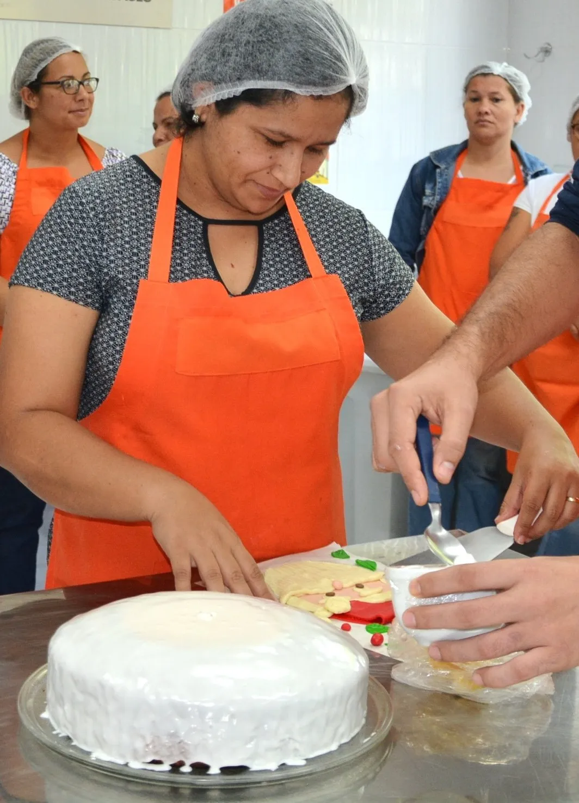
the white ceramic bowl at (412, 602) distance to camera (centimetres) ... 137.5
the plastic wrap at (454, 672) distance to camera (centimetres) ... 142.5
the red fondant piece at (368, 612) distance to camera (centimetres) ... 159.2
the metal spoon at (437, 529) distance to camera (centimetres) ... 148.9
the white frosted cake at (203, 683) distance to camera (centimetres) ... 124.3
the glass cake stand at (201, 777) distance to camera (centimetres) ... 122.6
